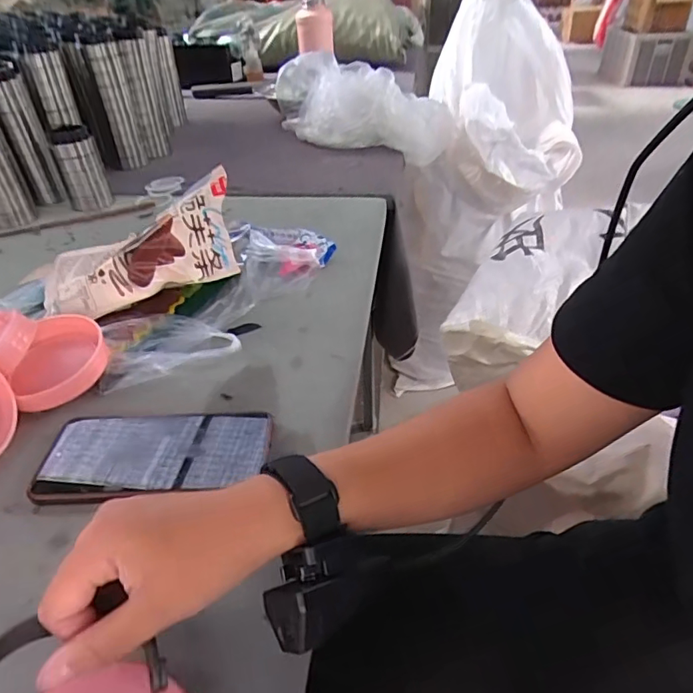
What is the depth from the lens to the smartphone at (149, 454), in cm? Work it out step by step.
Opposite edges: (41, 461), (269, 454)
True size across the view ≈ 17.2 cm
Size in the image = √((269 − 41)² + (461 − 454)²) = 228 px
Focal length ≈ 520 px
Distance from the camera = focal length × true size ÷ size in the image = 520 × 17.2 ÷ 228 = 39.2 cm
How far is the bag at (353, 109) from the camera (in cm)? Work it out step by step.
Opposite edges: (276, 89), (452, 129)
True size across the view ≈ 32.4 cm
Size in the image = √((452 − 276)² + (129 − 89)²) = 180 px
Distance from the camera = focal length × true size ÷ size in the image = 520 × 32.4 ÷ 180 = 93.6 cm
